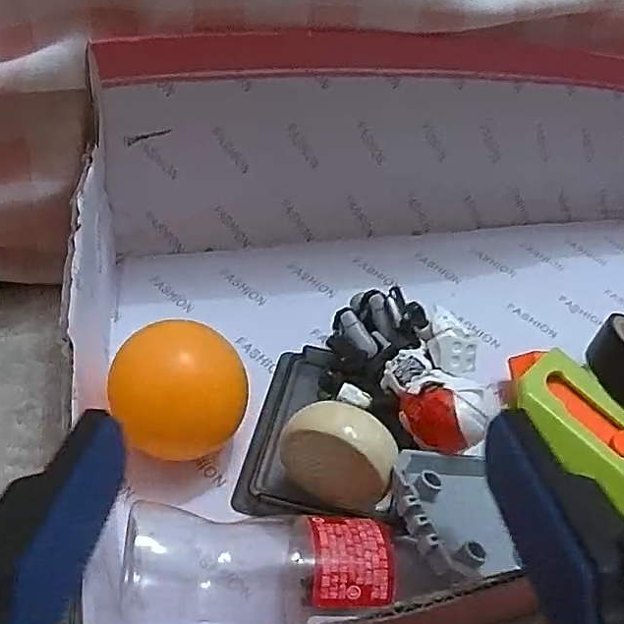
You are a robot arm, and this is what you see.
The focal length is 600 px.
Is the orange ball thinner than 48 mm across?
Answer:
Yes.
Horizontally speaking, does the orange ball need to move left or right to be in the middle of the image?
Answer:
right
